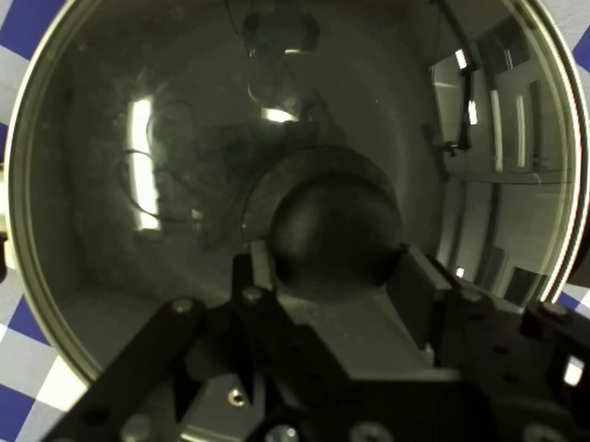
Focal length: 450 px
Prompt: I'm curious how wide the round dark knob is. Answer in inches.
Response: 1.8 in

Prompt: How far back from the lens is the round dark knob, in inches?
Response: 6.1 in

